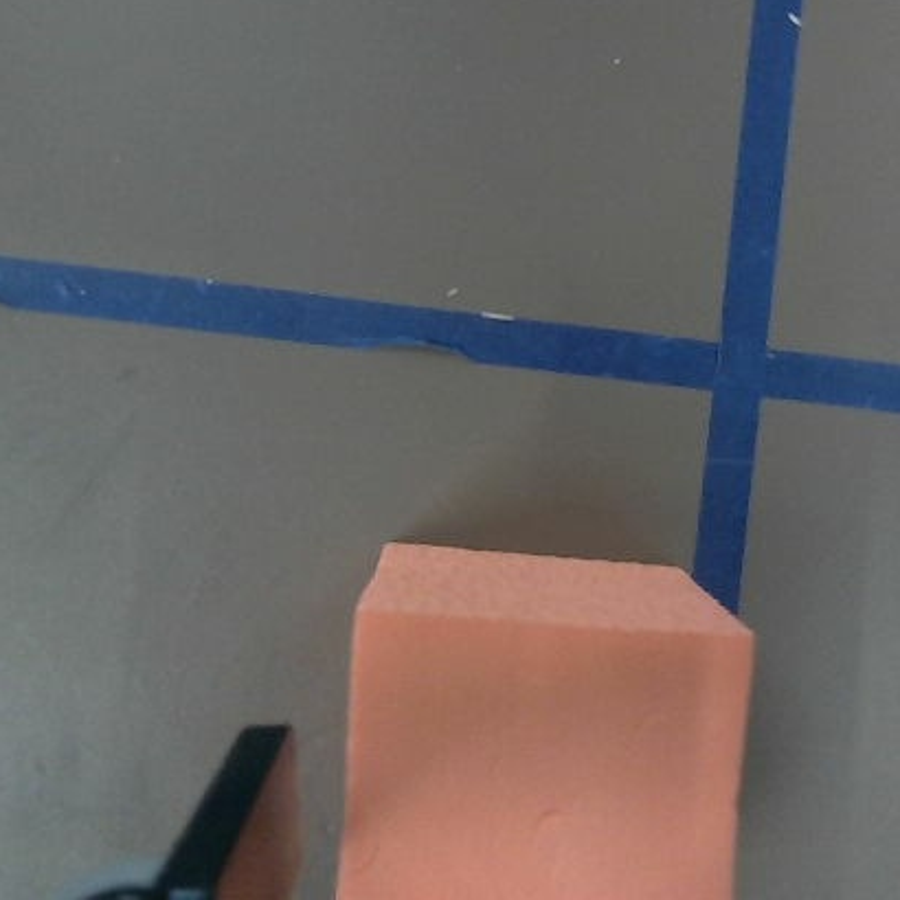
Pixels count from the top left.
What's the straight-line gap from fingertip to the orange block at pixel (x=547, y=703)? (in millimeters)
22 mm

